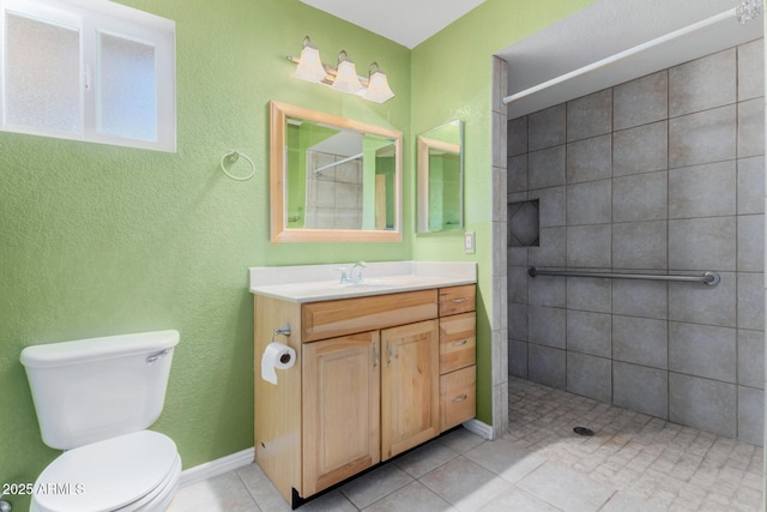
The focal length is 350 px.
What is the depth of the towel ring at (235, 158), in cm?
175.8
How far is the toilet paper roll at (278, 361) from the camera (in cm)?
139.3
